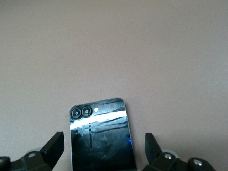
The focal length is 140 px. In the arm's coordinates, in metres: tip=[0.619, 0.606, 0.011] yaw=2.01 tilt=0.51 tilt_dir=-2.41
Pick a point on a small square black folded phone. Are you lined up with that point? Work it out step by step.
Small square black folded phone: pixel (101, 142)
Going straight down, the gripper lands at: (105, 136)
Error right in the picture ≈ -0.006 m
Error up in the picture ≈ -0.007 m
Picture right, in the arm's axes = (cos(yaw), sin(yaw)) = (cos(2.01), sin(2.01)) = (-0.425, 0.905)
Picture up, in the arm's axes = (-sin(yaw), cos(yaw)) = (-0.905, -0.425)
Move = error right × picture right + error up × picture up = -0.006 × (-0.425, 0.905) + (-0.007) × (-0.905, -0.425) = (0.009, -0.002) m
New position = tip + move = (0.619, 0.606) + (0.009, -0.002) = (0.628, 0.604) m
Distance to move = √(0.009² + (-0.002)²) = 0.009 m
Lined up (within 0.02 m)? 0.009 < 0.02, so yes
